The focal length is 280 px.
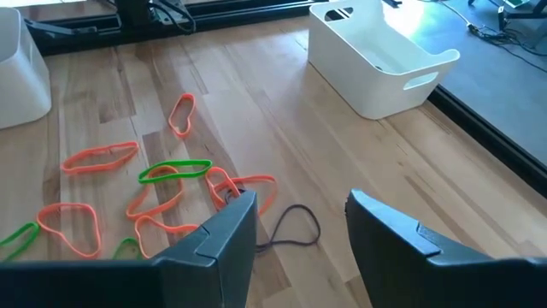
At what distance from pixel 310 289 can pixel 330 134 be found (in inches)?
7.58

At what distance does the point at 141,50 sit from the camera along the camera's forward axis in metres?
0.452

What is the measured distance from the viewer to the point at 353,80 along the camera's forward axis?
373 mm

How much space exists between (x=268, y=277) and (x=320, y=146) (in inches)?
6.65

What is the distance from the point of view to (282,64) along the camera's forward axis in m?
0.456

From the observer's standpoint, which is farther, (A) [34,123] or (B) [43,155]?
(A) [34,123]

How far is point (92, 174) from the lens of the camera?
29.6cm

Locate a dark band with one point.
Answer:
(291, 230)

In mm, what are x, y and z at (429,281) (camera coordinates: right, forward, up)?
(31, 56, -26)

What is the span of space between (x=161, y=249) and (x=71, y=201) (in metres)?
0.110

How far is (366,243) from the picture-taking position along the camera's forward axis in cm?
8.5

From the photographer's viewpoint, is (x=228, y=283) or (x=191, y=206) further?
(x=191, y=206)

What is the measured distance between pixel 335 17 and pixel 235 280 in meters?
0.500

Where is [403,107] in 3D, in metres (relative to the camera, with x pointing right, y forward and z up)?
(0.178, 0.393, 0.066)

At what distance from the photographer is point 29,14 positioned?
0.489 m

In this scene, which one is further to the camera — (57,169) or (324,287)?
(57,169)

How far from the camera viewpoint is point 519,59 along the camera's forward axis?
7.317 ft

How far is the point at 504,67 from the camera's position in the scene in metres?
2.147
